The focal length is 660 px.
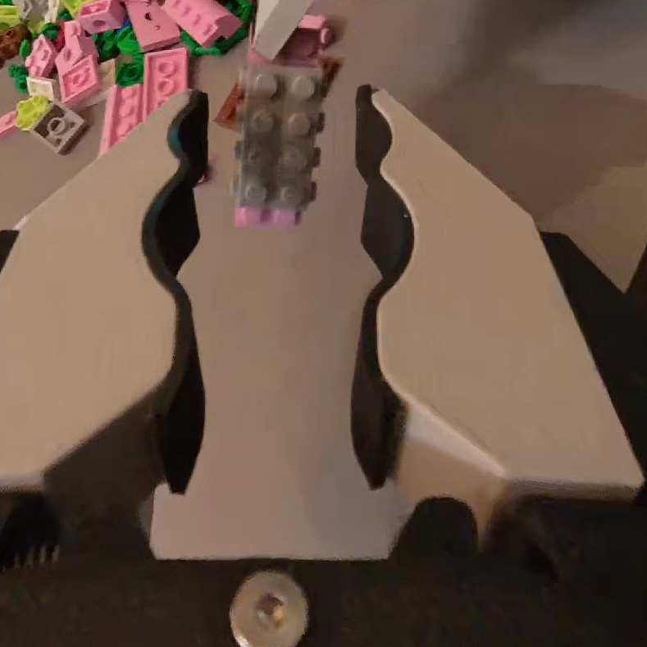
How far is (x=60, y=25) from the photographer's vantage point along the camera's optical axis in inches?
9.87

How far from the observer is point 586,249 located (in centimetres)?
15.9

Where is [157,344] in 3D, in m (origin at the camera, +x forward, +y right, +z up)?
(0.078, -0.019, -0.002)

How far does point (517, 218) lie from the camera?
9.8 cm

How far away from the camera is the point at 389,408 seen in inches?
2.98

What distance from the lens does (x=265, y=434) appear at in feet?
0.581

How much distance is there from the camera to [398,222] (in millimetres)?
99

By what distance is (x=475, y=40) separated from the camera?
0.184m

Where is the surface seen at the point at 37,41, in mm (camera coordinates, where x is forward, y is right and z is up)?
(248, -119, 116)

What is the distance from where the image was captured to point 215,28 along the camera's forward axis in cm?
20.8

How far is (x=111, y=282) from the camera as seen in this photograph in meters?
0.085
